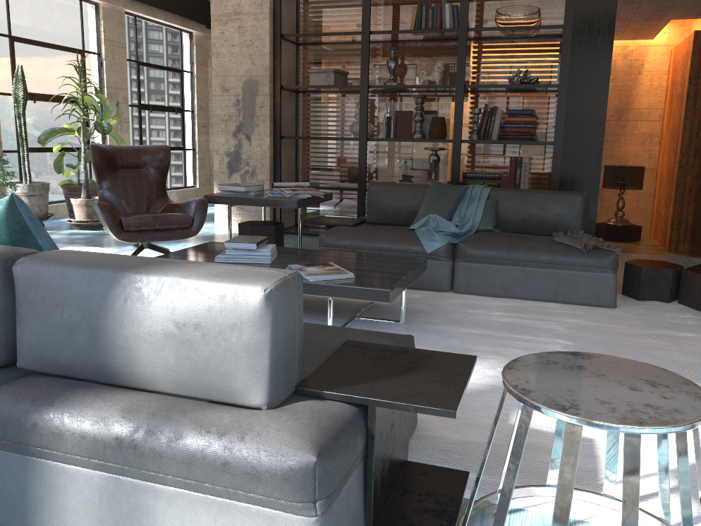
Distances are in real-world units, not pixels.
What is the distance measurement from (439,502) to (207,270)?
0.92 m

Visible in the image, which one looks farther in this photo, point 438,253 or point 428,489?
point 438,253

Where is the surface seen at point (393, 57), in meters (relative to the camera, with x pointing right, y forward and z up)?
(0.45, 6.43, 2.11)

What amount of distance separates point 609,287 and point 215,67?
4.59m

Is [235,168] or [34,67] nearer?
[235,168]

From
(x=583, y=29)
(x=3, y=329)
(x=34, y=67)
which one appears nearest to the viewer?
(x=3, y=329)

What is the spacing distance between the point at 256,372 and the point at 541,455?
111 centimetres

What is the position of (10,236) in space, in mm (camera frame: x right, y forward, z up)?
(-1067, 1956, 82)

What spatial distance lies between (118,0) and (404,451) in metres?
8.27

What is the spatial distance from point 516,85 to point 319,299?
3.13 meters

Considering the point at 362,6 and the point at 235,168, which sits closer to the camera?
the point at 362,6

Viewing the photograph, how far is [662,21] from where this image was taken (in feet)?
28.2

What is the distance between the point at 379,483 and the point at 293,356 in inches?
16.4

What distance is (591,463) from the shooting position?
6.68 ft

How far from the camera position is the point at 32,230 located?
1.99 m

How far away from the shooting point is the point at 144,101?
9.22m

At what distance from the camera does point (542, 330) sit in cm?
345

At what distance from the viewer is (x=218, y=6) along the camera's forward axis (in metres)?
6.43

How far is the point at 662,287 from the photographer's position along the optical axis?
4.12 m

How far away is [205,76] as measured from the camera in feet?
34.9

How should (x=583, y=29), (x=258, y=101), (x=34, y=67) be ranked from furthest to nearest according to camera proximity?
1. (x=34, y=67)
2. (x=258, y=101)
3. (x=583, y=29)

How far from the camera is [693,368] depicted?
2924 mm

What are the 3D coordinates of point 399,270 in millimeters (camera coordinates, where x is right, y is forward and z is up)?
(269, 3436, -43)
